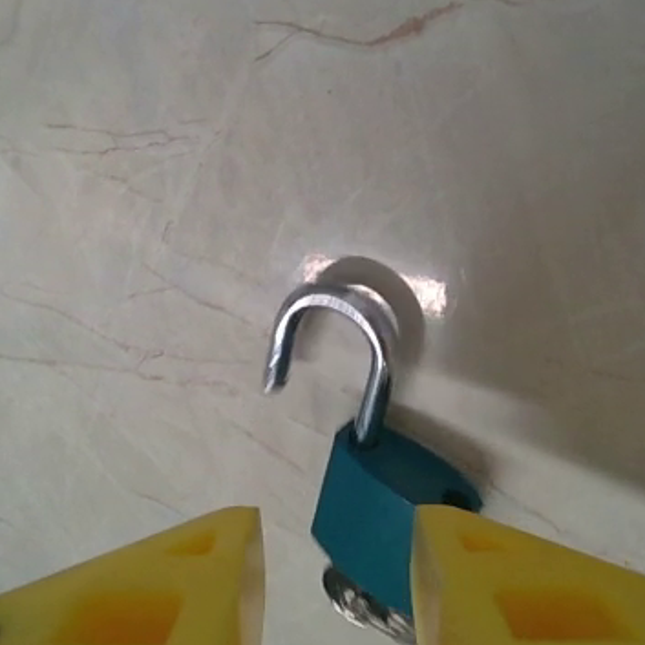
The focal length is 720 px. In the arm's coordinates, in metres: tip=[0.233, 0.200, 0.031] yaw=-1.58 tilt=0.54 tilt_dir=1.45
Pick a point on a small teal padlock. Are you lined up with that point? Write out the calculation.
Small teal padlock: at (379, 475)
Where the gripper would land: (399, 462)
Error right in the image ≈ -0.002 m
Error up in the image ≈ -0.001 m
Image right, in the arm's axes = (cos(yaw), sin(yaw)) = (cos(-1.58), sin(-1.58)) = (-0.009, -1.000)
Image up, in the arm's axes = (-sin(yaw), cos(yaw)) = (1.000, -0.009)
Move = error right · image right + error up · image up = -0.002 · (-0.009, -1.000) + (-0.001) · (1.000, -0.009) = (-0.001, 0.002) m
New position = tip + move = (0.233, 0.200) + (-0.001, 0.002) = (0.232, 0.202) m
Distance to move = √((-0.001)² + 0.002²) = 0.002 m
Lined up (within 0.02 m)? 0.002 < 0.02, so yes
